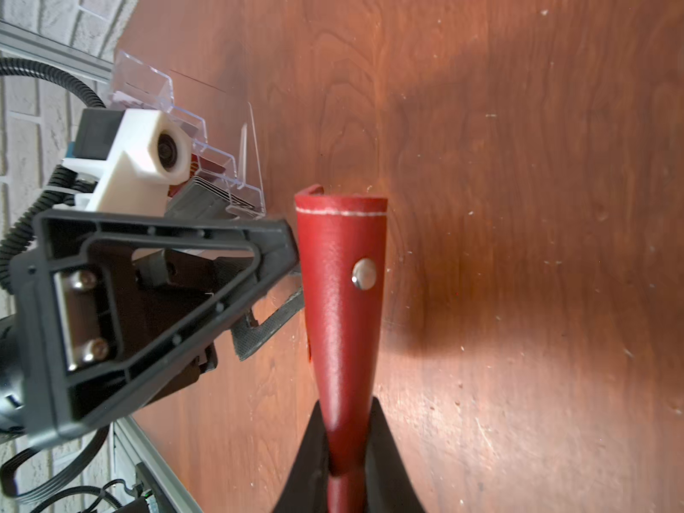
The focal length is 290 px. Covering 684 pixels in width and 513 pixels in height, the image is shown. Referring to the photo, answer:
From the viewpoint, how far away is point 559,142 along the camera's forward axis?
116 millimetres

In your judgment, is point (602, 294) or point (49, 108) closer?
point (602, 294)

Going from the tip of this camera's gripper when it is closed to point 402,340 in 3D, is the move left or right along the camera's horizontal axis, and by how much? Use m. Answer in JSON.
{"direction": "right", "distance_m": 0.035}

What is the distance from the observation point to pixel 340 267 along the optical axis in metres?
0.064

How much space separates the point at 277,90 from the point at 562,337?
249 millimetres

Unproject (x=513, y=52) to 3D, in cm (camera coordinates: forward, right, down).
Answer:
(12.6, 7.6, -8.5)

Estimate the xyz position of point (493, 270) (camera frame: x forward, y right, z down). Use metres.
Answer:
(0.135, 0.071, 0.006)

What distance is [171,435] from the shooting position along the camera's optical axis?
0.430 meters

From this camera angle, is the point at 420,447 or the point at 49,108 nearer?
the point at 420,447

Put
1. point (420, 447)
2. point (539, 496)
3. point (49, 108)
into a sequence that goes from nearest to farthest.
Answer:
point (539, 496), point (420, 447), point (49, 108)

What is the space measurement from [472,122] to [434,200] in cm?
3.9

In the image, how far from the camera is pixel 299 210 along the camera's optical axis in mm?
67

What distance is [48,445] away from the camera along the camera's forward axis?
8.5cm

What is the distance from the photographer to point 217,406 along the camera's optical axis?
0.328 m

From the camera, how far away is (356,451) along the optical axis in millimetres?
72

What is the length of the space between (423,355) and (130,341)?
0.436 feet

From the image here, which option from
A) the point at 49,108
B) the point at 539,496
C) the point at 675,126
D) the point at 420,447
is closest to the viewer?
the point at 675,126

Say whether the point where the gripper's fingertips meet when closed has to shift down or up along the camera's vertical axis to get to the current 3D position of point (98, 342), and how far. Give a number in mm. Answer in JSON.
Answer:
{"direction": "up", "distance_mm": 24}

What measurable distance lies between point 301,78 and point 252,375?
0.246 m

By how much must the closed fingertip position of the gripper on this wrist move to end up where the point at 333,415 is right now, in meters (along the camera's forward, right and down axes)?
(-0.024, -0.002, -0.012)

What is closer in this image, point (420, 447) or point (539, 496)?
point (539, 496)

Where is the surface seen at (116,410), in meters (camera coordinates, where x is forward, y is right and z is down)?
(0.086, -0.066, 0.042)

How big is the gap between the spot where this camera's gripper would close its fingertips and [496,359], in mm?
83

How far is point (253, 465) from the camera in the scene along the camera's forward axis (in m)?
0.281

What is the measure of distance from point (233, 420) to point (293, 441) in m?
0.103

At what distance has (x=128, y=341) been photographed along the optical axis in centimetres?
9.5

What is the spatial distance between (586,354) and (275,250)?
0.418 feet
